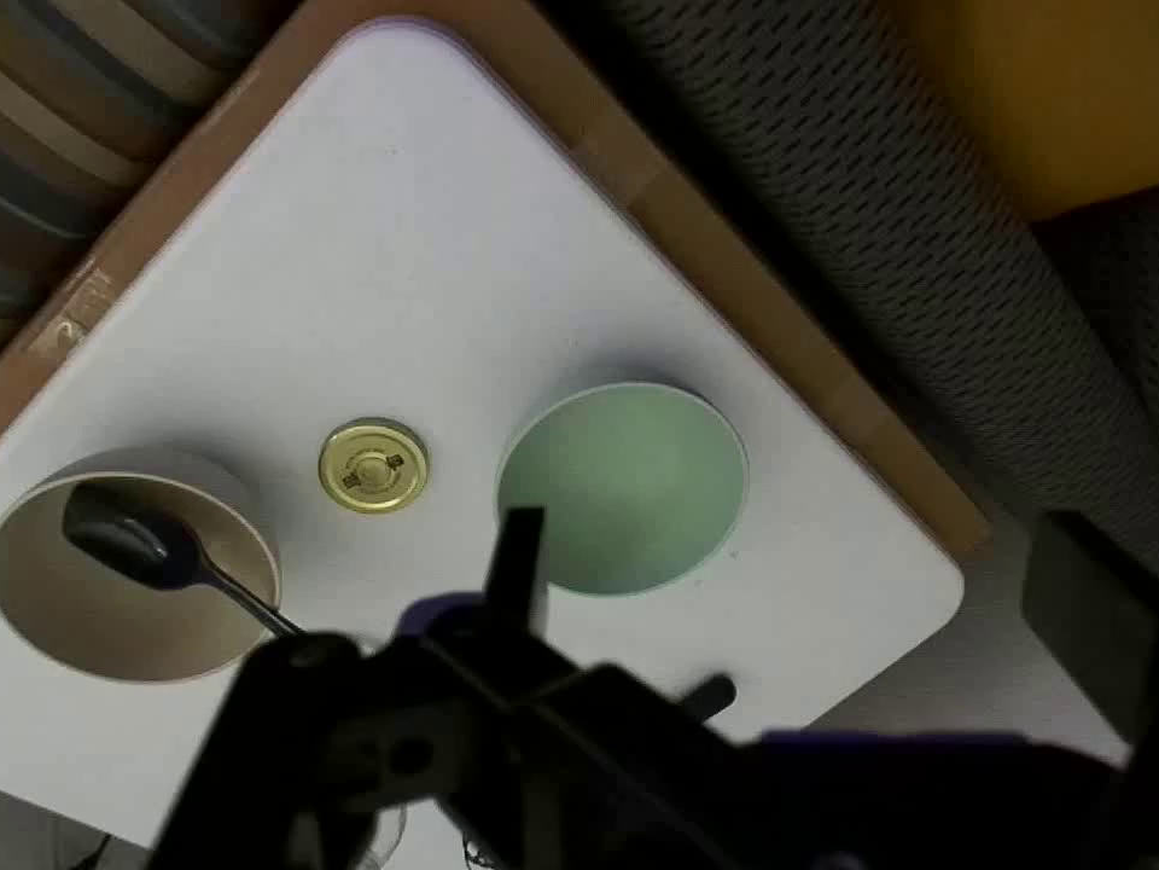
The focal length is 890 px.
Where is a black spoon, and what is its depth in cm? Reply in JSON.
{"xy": [129, 535], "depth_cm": 51.1}
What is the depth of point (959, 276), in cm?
56.9
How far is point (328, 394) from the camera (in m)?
0.529
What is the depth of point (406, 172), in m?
0.471
